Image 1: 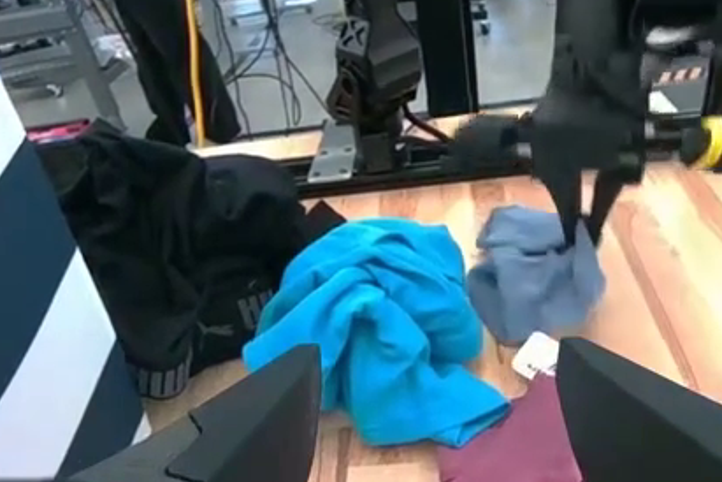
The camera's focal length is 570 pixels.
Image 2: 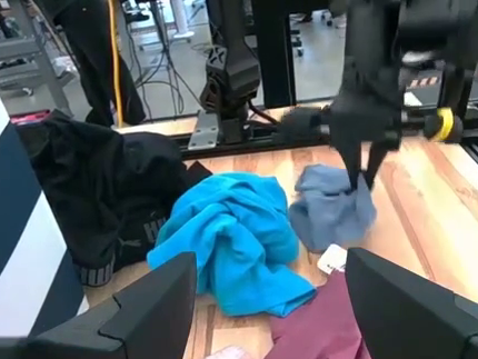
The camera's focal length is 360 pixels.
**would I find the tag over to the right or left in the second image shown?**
Right

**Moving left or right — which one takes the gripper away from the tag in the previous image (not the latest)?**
Left

